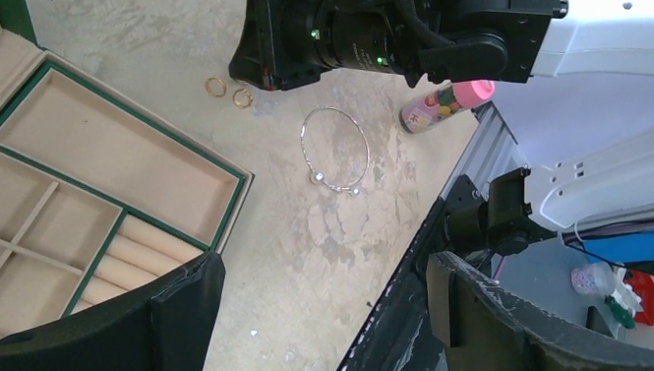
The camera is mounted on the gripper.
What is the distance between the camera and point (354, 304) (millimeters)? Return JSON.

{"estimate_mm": 464}

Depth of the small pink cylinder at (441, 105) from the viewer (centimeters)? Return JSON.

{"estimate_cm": 54.0}

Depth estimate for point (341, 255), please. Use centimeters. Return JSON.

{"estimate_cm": 47.0}

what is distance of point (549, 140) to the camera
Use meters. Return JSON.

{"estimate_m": 0.740}

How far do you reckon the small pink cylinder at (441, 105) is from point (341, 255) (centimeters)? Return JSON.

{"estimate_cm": 23.4}

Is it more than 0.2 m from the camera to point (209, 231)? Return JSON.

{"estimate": true}

